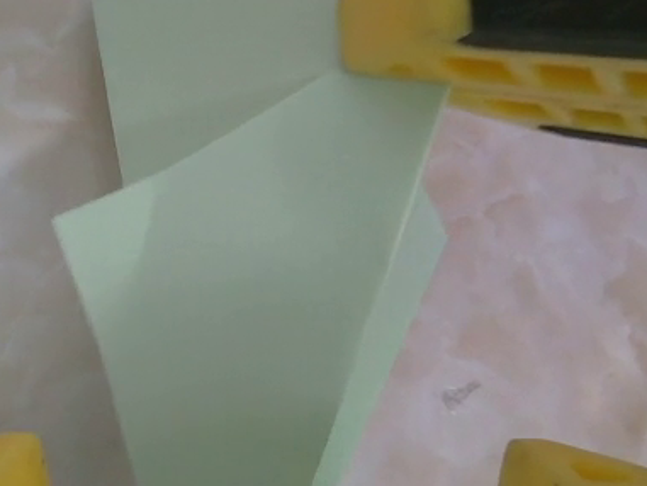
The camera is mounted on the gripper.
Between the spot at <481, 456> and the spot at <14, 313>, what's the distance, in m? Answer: 0.137 m.
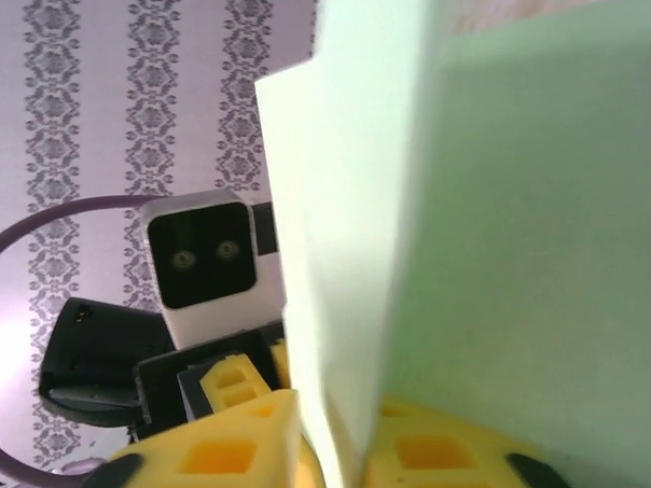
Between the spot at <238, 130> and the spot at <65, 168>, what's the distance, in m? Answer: 0.231 m.
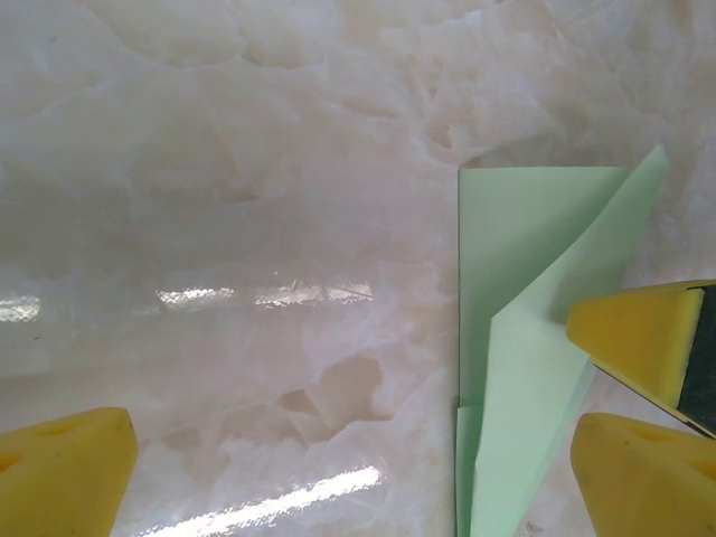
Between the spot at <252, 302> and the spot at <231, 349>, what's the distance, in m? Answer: 0.016 m.
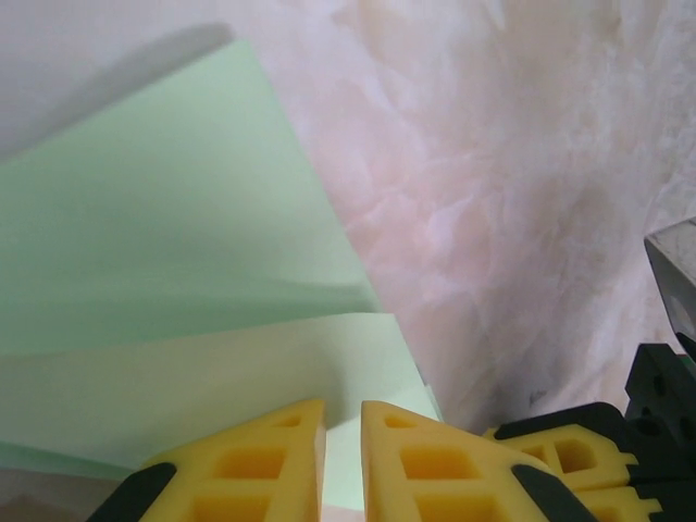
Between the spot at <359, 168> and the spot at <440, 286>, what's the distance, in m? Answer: 0.047 m.
